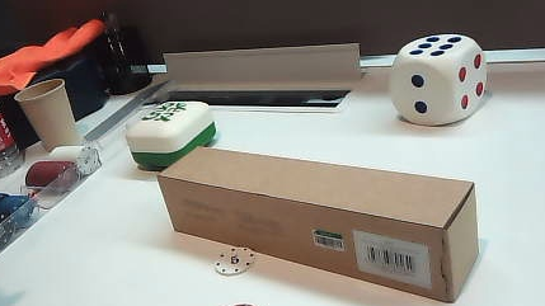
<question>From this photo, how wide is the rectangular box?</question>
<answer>I'd say 92 millimetres.</answer>
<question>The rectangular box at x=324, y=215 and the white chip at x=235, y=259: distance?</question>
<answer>Straight line: 113 millimetres.</answer>
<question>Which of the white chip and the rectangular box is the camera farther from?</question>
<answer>Farther: the white chip</answer>
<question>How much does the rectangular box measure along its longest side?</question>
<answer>292 millimetres end to end.</answer>
